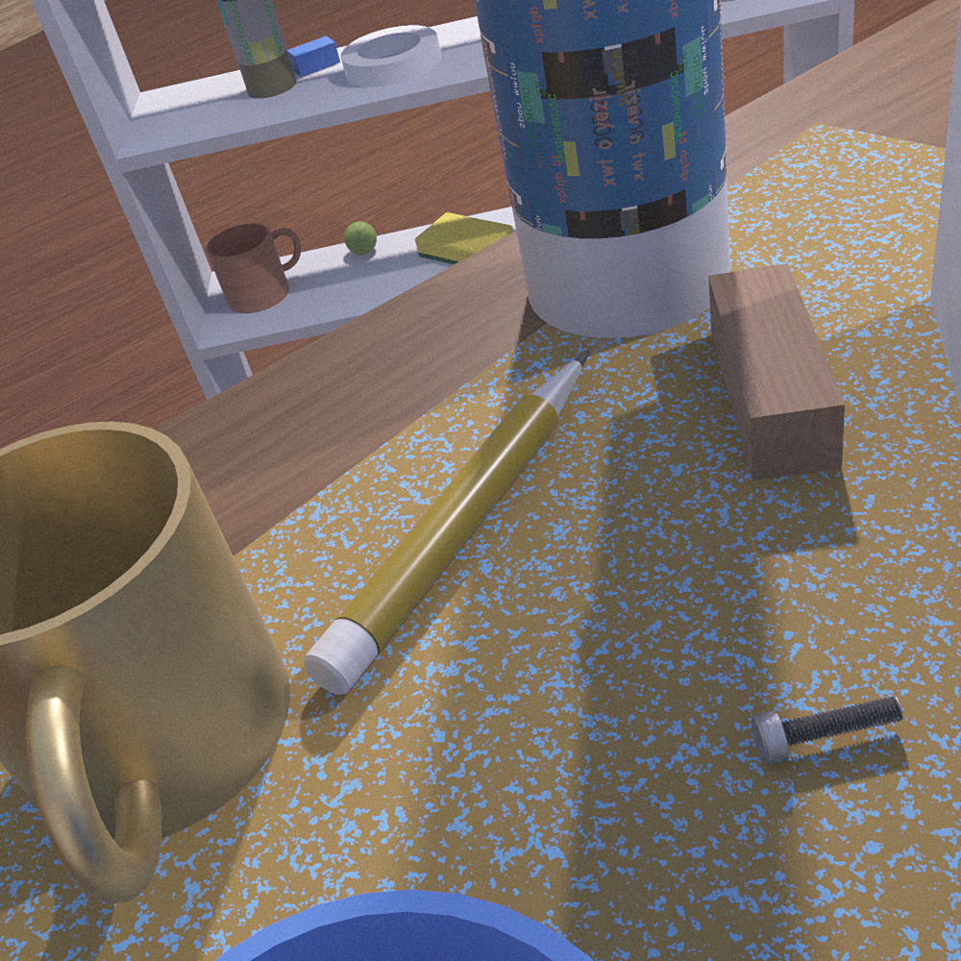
the bolt located at (819, 726) camera depth = 24.8 cm
the marker located at (437, 536) camera depth = 30.9 cm
point (321, 330) camera depth = 140.7 cm
the block located at (776, 374) camera depth = 31.8 cm
the mug located at (125, 651) camera depth = 23.1 cm
point (26, 574) camera depth = 28.6 cm
depth to point (508, 418) = 34.1 cm
point (680, 80) rearward offset from point (151, 659) = 9.5 cm
